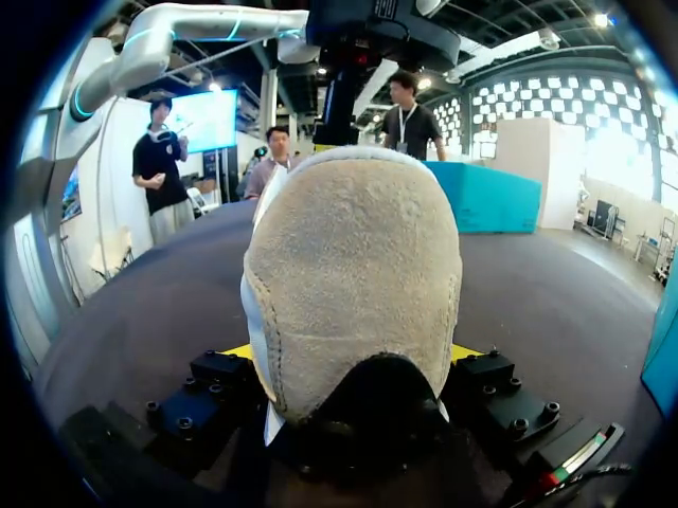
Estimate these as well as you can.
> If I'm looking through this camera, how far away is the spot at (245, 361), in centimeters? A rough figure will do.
8 centimeters
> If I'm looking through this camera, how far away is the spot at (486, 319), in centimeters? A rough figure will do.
17 centimeters
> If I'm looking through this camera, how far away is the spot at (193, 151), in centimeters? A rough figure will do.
154 centimeters
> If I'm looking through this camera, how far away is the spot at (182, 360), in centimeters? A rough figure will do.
12 centimeters
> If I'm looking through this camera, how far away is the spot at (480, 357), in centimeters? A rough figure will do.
8 centimeters
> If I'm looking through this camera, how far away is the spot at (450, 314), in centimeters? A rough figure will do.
6 centimeters
